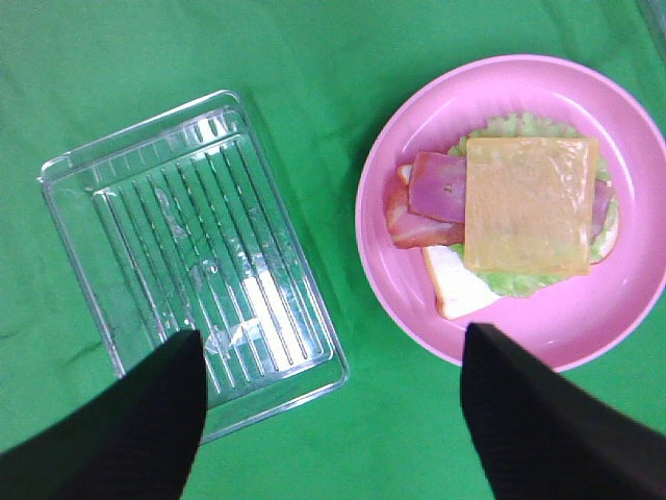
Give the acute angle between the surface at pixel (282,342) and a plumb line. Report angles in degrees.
90°
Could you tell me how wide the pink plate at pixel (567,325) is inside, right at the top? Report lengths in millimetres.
198 millimetres
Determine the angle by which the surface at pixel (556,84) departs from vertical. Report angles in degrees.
30°
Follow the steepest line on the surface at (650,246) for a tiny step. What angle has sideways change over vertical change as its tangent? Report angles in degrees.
36°
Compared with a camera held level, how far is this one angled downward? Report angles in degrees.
86°
